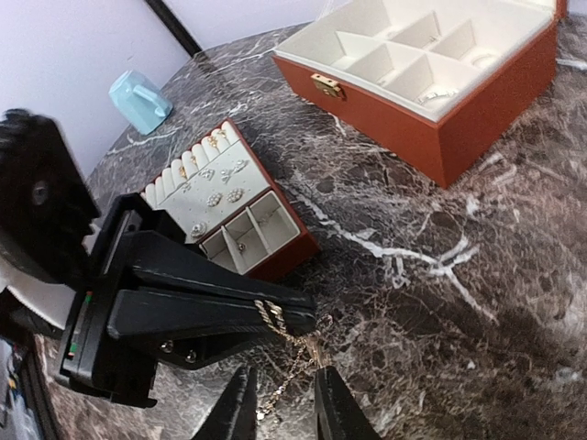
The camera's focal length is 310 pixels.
Question: distance camera the spot at pixel (420, 402)
A rough figure will do. Answer in a sentence.
Answer: The range from the camera to the spot at pixel (420, 402) is 13 cm.

Question: Tell me how far into the scene the spot at pixel (177, 253) sits, measured from the camera. A rough figure will do. Answer in a sentence.
Answer: The distance between the lens and the spot at pixel (177, 253) is 12 cm.

Question: how far is it the spot at pixel (389, 397) to the spot at pixel (67, 34)
A rough figure will do. Answer in a sentence.
Answer: A string stretched from the spot at pixel (389, 397) to the spot at pixel (67, 34) would measure 85 cm.

Question: Give me the range from the camera to the spot at pixel (473, 319). A rough figure will do. Answer in a sentence.
Answer: The camera is separated from the spot at pixel (473, 319) by 14 cm.

Question: What is the distance between the camera and the spot at pixel (67, 34)? A rough figure will do. Answer in a sentence.
Answer: Seen from the camera, the spot at pixel (67, 34) lies at a depth of 51 cm.

Question: How far from the camera would you say the spot at pixel (300, 423) is? A rough figure will do. Answer in a sentence.
Answer: The spot at pixel (300, 423) lies at roughly 16 cm from the camera.

Question: Need depth of the spot at pixel (211, 399) from the camera. A rough figure will do. Answer in a sentence.
Answer: Looking through the camera, the spot at pixel (211, 399) is about 19 cm away.

Question: Estimate the camera's range to the spot at pixel (389, 397). A rough figure will do. Answer in a sentence.
Answer: The z-distance from the camera to the spot at pixel (389, 397) is 14 cm.

